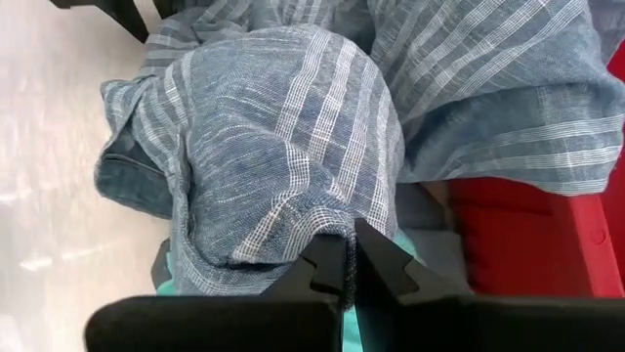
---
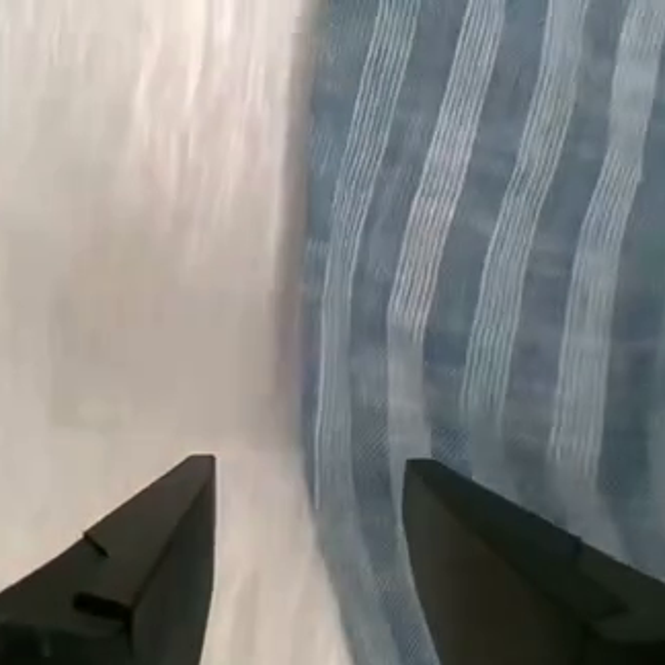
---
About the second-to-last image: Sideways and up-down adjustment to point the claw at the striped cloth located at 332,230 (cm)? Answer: left: 0.5 centimeters, up: 1.1 centimeters
